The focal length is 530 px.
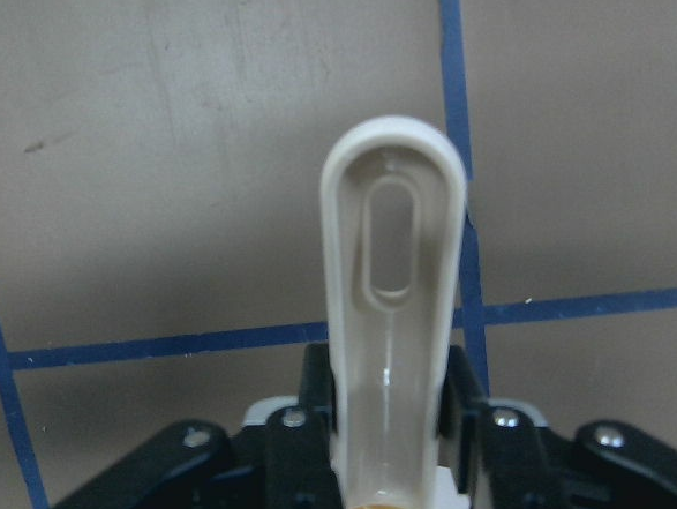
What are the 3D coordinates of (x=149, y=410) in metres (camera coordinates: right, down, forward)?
(-0.097, 0.080, 0.275)

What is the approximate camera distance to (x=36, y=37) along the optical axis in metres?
0.250

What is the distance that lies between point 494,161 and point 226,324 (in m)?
0.150

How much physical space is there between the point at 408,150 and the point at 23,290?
9.11 inches

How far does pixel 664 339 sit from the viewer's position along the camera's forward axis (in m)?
0.247

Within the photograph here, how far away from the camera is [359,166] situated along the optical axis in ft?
0.415

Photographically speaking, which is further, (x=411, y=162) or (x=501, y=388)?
(x=501, y=388)

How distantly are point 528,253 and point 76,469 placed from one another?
25.6 cm

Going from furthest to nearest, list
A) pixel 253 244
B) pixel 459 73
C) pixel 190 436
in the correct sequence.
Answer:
1. pixel 253 244
2. pixel 459 73
3. pixel 190 436

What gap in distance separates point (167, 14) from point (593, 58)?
19.1 cm

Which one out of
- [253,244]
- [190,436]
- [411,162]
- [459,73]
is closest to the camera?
[190,436]

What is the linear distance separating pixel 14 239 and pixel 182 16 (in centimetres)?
13.8

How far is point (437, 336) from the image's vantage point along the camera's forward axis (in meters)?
0.136

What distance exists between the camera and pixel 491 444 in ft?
0.319

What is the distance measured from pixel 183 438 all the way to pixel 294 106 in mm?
177

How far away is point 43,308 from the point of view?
10.72 inches

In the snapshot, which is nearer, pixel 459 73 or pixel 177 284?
pixel 459 73

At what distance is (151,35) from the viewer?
0.809 feet

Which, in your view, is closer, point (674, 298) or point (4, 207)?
point (674, 298)

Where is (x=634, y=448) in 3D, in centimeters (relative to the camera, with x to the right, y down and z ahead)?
(5.5, 3.6, 9.9)

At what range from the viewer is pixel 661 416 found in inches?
9.86

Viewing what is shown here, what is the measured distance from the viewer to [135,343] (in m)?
0.273

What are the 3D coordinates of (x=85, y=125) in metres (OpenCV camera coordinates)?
(-0.120, -0.062, 0.255)
